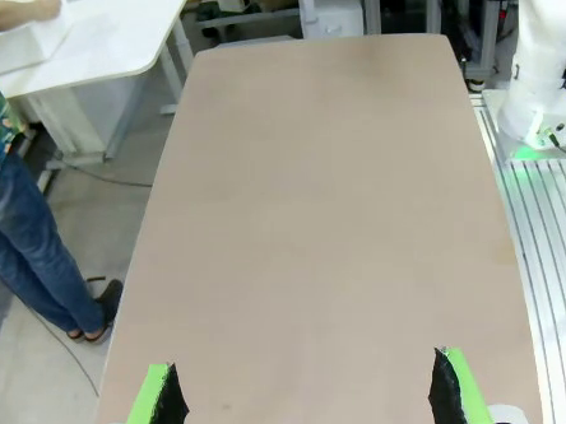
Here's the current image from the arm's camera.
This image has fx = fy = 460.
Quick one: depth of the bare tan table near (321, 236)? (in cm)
70.5 centimetres

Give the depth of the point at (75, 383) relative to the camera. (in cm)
155.2 centimetres

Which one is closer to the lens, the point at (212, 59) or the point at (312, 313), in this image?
The point at (312, 313)

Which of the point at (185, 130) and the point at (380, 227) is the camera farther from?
The point at (185, 130)

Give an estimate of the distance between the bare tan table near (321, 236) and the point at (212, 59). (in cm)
58.7 centimetres

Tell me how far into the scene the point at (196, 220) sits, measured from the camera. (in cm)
75.9 centimetres

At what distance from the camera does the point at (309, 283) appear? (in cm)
65.8 centimetres

